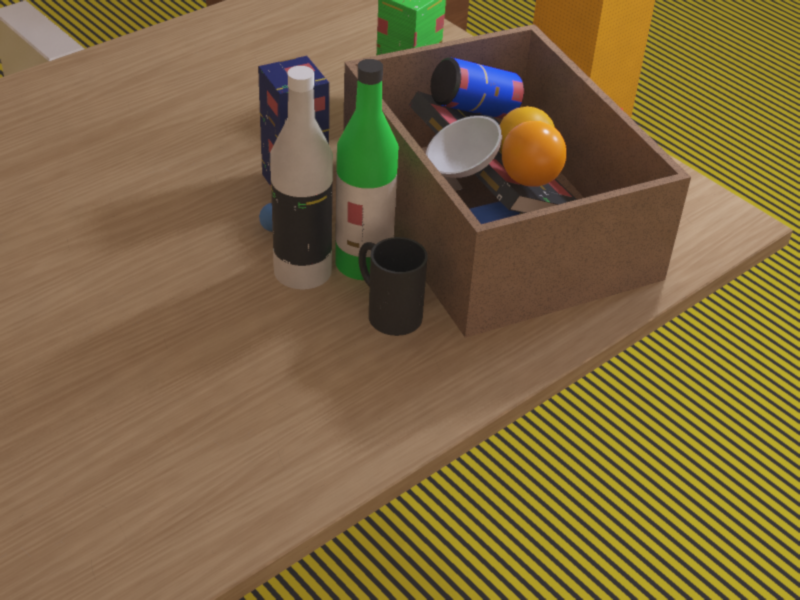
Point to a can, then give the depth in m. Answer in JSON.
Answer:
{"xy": [476, 88], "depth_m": 1.660}

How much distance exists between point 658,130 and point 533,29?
73.02 inches

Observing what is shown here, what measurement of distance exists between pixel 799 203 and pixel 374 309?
2.125 meters

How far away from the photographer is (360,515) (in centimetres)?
133.9

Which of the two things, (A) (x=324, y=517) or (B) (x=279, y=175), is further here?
(B) (x=279, y=175)

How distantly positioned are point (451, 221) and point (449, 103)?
251mm

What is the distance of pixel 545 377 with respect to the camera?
148.5 centimetres

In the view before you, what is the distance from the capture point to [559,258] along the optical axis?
1.509 meters

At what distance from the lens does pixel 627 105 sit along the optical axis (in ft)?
10.591

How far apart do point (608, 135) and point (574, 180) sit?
0.129 metres

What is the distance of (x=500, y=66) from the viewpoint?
179.1 cm

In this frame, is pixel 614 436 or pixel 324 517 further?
pixel 614 436

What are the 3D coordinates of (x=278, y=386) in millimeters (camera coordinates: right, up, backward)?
(-145, -103, -1453)

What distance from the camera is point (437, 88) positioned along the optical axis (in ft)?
5.499

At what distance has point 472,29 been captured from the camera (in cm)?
392.1

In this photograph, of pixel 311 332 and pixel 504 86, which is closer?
pixel 311 332

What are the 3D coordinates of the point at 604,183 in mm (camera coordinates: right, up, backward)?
(283, 161, -1691)

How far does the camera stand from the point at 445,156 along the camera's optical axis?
1608 mm
